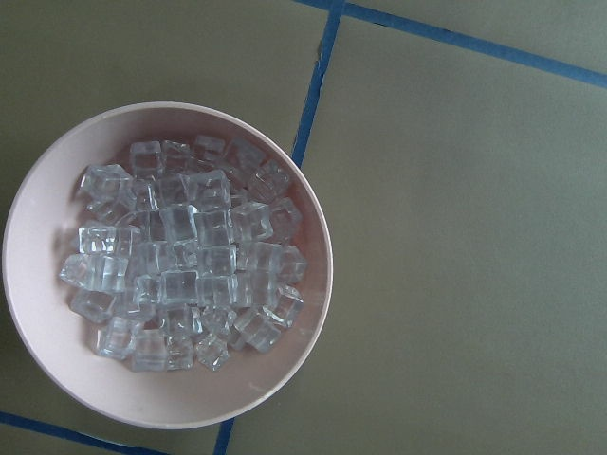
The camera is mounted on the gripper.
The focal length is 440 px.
foreground pick, the point at [312, 369] vs the ice near [185, 254]: The ice near [185, 254]
the bowl near [172, 403] depth value: 0.299 m
camera depth of the point at [382, 435]: 0.376 m
